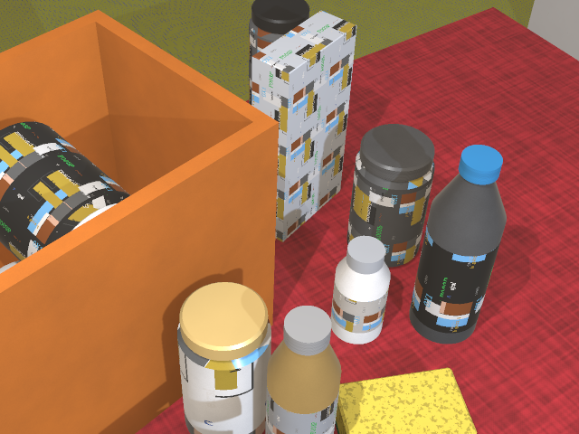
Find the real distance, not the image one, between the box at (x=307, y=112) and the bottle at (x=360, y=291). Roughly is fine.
16 cm
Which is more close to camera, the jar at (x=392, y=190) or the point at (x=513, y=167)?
the jar at (x=392, y=190)
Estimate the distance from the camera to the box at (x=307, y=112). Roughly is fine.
73 cm
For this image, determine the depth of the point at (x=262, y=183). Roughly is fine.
61 cm
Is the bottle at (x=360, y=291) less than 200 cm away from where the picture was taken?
yes
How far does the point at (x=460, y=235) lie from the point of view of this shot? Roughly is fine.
64 cm
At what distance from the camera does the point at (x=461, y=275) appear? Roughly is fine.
67 cm
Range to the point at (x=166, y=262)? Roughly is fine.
57 cm
